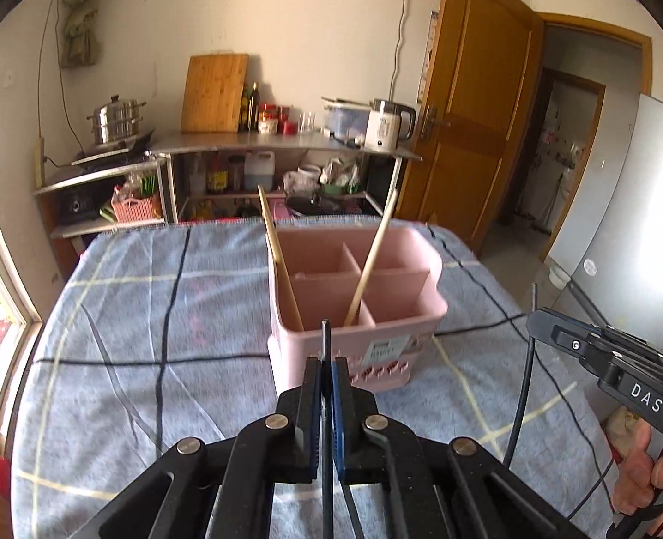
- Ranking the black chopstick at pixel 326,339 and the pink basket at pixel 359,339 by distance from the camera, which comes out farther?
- The pink basket sits farther back.
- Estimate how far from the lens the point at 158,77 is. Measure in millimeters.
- Its depth is about 1023 mm.
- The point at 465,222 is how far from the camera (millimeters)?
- Estimated at 1684 mm.
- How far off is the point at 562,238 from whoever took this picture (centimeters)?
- Maybe 206.9 cm.
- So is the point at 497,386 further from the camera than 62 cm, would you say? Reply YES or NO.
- NO
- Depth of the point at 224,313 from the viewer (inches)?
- Roughly 12.9 in from the viewpoint.
